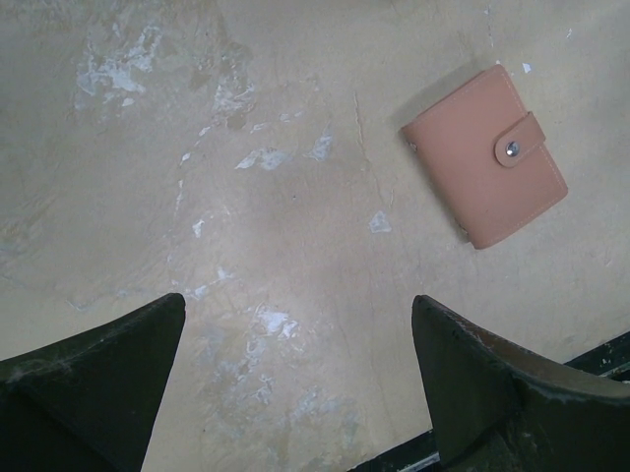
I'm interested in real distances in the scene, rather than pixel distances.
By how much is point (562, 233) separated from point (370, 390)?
0.197 meters

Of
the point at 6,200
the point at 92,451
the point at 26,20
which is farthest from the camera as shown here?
the point at 6,200

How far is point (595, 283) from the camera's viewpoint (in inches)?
12.01

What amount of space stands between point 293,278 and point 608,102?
267 mm

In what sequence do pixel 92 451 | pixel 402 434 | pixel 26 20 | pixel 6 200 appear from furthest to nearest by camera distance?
pixel 402 434 > pixel 6 200 > pixel 26 20 > pixel 92 451

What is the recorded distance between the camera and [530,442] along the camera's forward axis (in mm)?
70

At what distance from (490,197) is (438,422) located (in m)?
0.190

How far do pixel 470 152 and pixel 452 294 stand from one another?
0.362 ft

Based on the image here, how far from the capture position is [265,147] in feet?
0.895

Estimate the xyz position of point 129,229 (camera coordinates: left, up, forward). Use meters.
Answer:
(0.139, 0.007, 0.279)

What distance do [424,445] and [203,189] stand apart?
0.917 ft

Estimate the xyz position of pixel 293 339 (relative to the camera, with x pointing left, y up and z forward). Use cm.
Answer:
(2.0, -7.9, 30.1)

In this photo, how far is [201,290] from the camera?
0.290 m

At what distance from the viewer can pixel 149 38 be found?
0.840 feet

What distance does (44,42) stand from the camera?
0.832 feet

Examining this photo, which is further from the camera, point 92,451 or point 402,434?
point 402,434

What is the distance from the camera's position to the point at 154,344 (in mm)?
116

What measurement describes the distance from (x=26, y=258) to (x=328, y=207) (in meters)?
0.226

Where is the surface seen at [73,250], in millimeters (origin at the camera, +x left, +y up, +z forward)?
(182, -8, 280)

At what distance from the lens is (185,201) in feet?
0.909

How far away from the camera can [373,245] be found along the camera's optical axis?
0.951 feet

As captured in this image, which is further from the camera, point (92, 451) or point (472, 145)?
point (472, 145)

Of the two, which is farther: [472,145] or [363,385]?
[363,385]
